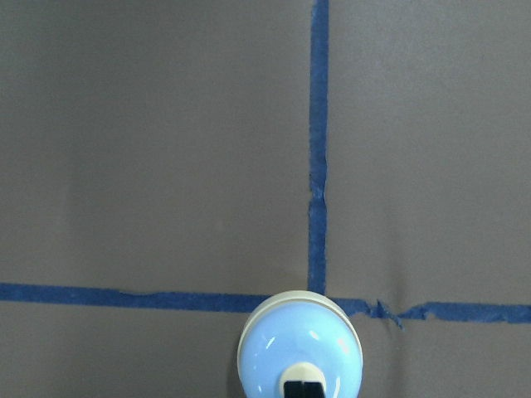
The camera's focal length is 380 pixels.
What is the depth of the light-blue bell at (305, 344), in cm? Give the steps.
True size ≈ 6.0 cm
Endpoints: (238, 344), (360, 344)
Apparent size = 360 − 238 = 122 px
Depth = focal length × true size ÷ apparent size = 380 × 6.0 ÷ 122 = 18.7 cm
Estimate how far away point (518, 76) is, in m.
0.213
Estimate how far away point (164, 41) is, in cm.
22.0
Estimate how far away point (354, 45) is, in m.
0.216
